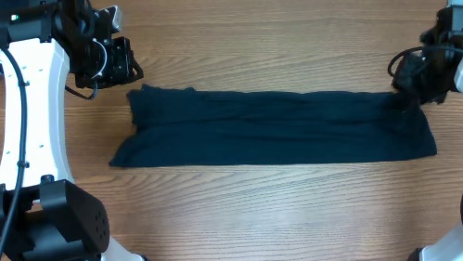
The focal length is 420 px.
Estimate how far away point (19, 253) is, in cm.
44.5
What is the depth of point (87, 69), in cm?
62.4
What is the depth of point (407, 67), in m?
0.791
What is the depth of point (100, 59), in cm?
63.7
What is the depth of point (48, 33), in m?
0.493
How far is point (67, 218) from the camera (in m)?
0.425
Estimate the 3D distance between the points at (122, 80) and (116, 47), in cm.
5.3
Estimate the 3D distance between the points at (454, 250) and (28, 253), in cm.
53.1
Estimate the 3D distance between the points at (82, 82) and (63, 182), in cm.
30.8
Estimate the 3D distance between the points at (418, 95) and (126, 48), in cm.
52.7
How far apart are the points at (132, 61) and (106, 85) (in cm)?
6.8
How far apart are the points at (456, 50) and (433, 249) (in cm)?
30.2
